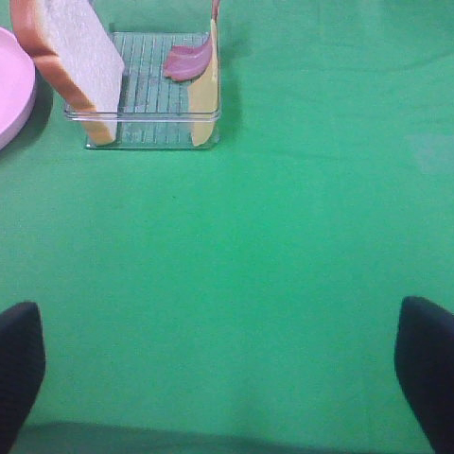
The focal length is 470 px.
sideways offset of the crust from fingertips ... 10 cm left
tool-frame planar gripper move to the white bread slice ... 11 cm left; 7 cm up
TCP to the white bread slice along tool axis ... 29 cm
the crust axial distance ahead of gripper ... 29 cm
